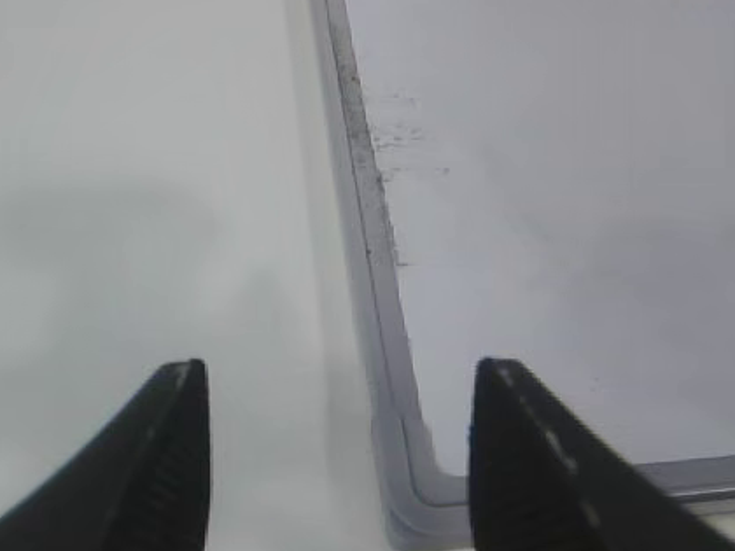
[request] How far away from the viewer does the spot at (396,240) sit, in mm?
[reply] Maybe 370 mm.
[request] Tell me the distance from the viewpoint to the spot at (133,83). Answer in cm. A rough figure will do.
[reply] Roughly 43 cm from the viewpoint.
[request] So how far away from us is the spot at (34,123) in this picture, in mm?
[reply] The spot at (34,123) sits about 415 mm away.
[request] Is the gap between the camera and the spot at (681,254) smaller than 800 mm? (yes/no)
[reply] yes
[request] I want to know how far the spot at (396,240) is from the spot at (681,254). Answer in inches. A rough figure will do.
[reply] Roughly 5 in in a straight line.
